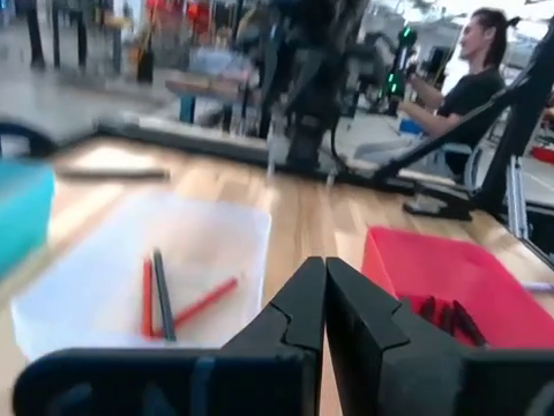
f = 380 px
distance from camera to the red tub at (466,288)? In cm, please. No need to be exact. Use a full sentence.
The camera is separated from the red tub at (466,288) by 37 cm.
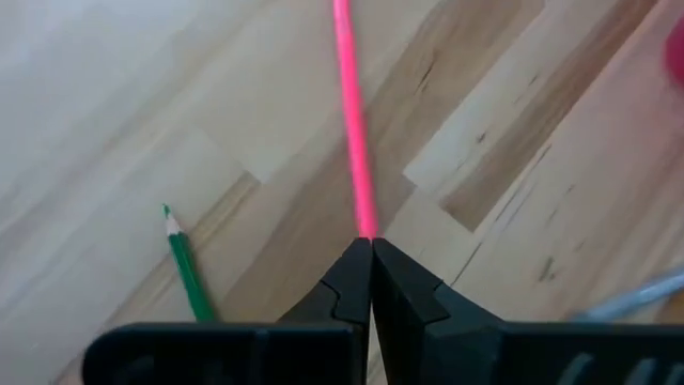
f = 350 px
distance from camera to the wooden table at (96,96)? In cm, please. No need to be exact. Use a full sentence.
The camera is separated from the wooden table at (96,96) by 16 cm.
